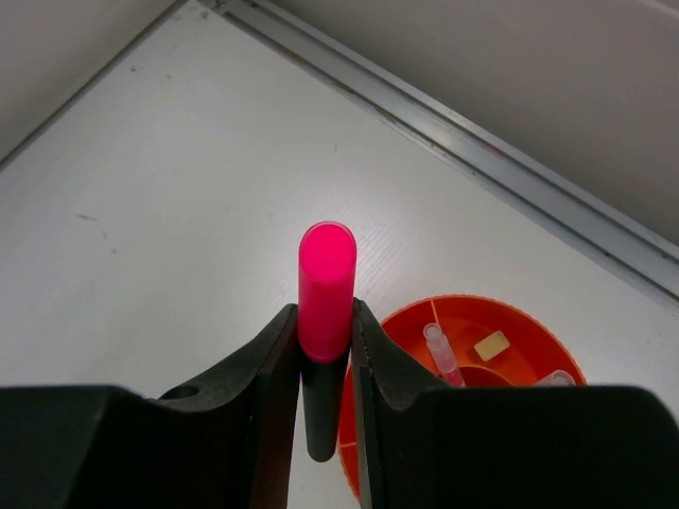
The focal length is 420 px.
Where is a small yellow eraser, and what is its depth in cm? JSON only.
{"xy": [491, 345], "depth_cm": 28.5}
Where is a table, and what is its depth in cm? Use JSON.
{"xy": [160, 213], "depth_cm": 40.5}
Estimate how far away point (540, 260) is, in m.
0.36
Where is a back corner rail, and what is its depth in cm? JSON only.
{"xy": [423, 116], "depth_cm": 42.3}
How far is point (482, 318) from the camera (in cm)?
28.4
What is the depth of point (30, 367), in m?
0.37
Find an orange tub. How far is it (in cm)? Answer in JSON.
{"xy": [524, 330], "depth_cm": 26.7}
